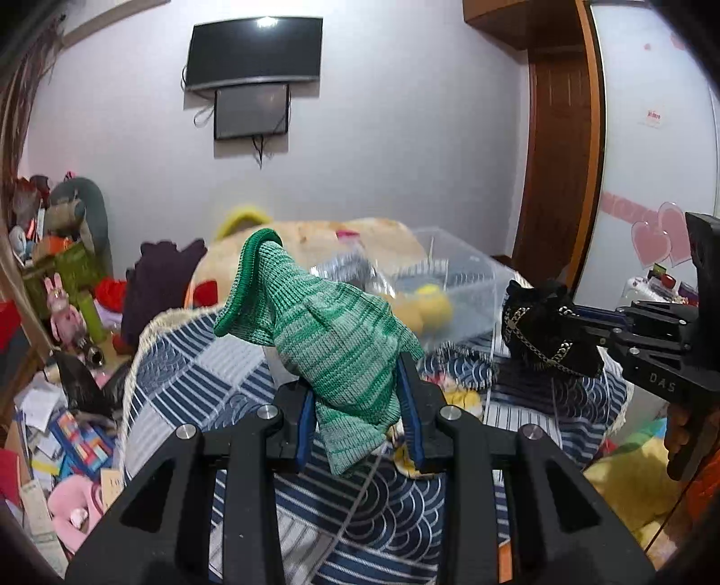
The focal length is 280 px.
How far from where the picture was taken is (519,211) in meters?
2.094

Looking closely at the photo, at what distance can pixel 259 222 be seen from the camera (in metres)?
1.462

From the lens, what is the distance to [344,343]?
0.093 m

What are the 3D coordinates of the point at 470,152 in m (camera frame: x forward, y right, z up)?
(1.745, 0.814, 1.021)

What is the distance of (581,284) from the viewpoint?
1102 millimetres

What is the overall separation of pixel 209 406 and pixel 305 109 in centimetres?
154.2

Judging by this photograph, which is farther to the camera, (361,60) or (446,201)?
(446,201)

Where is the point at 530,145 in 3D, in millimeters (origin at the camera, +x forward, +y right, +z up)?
(1770, 1434, 1227)

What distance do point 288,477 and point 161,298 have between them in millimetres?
616

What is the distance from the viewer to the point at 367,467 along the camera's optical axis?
172 mm

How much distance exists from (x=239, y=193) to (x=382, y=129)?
36.20 inches

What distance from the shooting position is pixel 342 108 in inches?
52.45

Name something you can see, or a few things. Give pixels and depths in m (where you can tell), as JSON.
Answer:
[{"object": "green knit sock", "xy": [323, 329], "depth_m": 0.093}, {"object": "clear plastic bin", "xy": [468, 287]}]

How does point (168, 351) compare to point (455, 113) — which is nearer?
point (168, 351)

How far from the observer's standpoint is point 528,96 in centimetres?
160.1

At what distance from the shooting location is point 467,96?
59.76 inches

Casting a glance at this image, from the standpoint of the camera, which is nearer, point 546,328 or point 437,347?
point 546,328

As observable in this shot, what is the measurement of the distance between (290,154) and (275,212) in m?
0.342
